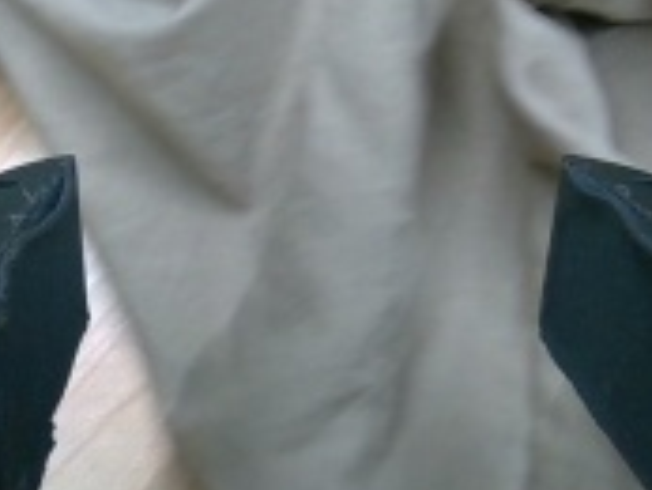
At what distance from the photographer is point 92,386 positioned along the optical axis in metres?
0.128

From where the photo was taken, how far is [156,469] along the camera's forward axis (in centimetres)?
12.5

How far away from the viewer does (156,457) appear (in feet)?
0.411

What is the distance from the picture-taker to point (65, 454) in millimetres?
124

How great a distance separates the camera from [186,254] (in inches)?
4.93

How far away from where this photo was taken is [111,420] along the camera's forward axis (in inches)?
5.00

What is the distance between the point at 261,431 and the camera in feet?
0.361

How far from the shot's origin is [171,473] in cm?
12.5

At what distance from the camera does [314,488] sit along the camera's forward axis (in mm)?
105
